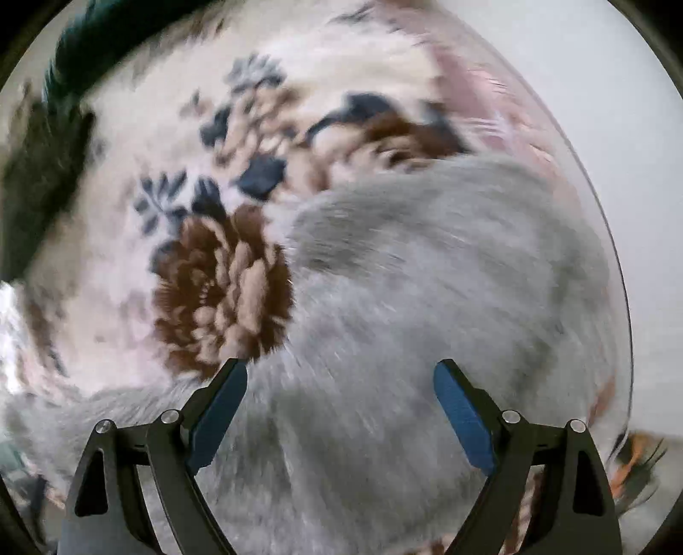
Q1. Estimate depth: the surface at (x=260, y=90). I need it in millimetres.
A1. ~201 mm

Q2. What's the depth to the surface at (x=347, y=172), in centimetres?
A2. ~18.5 cm

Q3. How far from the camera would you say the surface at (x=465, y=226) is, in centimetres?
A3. ~15.8 cm

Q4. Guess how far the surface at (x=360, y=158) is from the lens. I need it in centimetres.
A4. ~18.8 cm

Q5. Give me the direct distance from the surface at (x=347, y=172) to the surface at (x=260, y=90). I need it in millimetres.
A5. ~140 mm

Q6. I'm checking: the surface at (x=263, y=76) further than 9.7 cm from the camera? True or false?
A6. True

